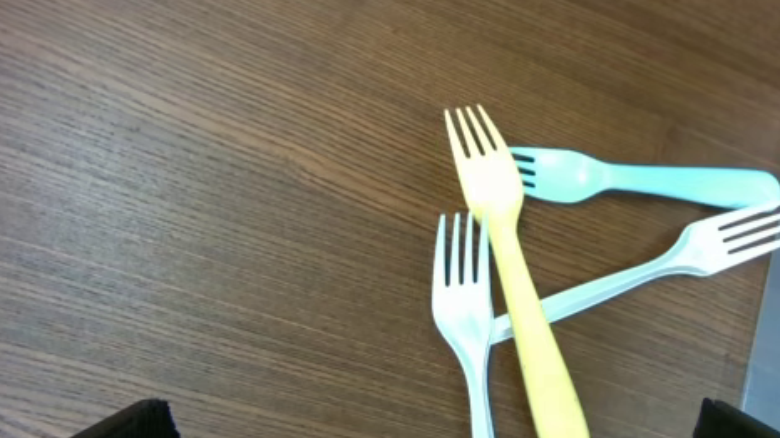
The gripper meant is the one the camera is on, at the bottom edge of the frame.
Prompt: Measure the sideways offset of the yellow utensil handle at x=559, y=420 from the jaws.
Response: right 5.2 centimetres

Prompt: Align with the white fork at x=462, y=311: left or right?
Response: right

Prompt: The gripper must shift which way to line up with the yellow fork at x=489, y=176, left or right?
Response: right

Prompt: Do I correct left or right to get aligned with the pale blue handle at x=720, y=186?
Response: right

Prompt: Along the gripper's forward direction, how far do the fingertips have left to the yellow utensil handle at x=559, y=420?
Response: about 9.9 centimetres

Prompt: From the fingertips, how far forward (along the gripper axis) is the yellow fork at x=489, y=176?
Response: about 14.7 centimetres

